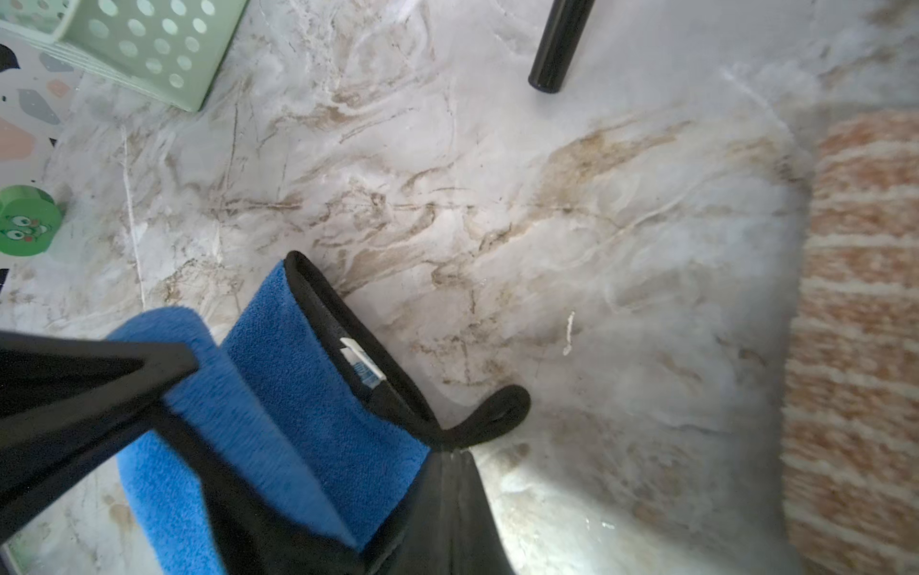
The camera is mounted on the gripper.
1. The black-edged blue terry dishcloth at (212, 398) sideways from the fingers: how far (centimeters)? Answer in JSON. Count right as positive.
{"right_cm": -8.2}
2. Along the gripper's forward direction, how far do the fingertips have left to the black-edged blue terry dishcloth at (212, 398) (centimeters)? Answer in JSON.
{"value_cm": 1.8}
